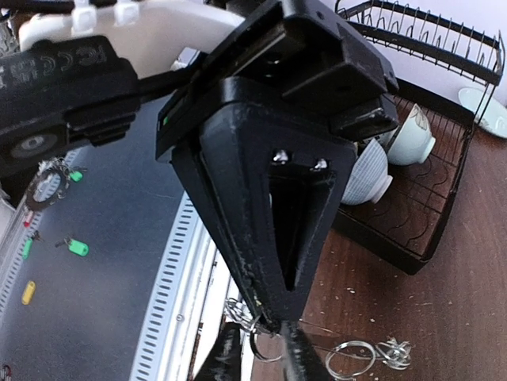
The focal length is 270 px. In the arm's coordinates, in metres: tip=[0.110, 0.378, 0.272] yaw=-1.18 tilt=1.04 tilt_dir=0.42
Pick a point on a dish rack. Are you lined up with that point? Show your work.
Dish rack: pixel (400, 228)
Spot straight below the gripper: (261, 333)
Offset right in the picture ≈ 0.204 m
Offset up in the picture ≈ 0.157 m
Picture right, in the arm's axes = (cos(yaw), sin(yaw)) = (cos(-1.18), sin(-1.18)) = (0.381, -0.925)
Picture up, in the arm's axes = (-sin(yaw), cos(yaw)) = (0.925, 0.381)
Move = offset right × picture right + offset up × picture up = 0.204 × (0.381, -0.925) + 0.157 × (0.925, 0.381) = (0.223, -0.129) m
New position = tip + move = (0.110, 0.378) + (0.223, -0.129) = (0.333, 0.249) m
Length of the move = √(0.223² + (-0.129)²) = 0.258 m
Lined up (within 0.02 m)? 0.258 ≥ 0.02, so no
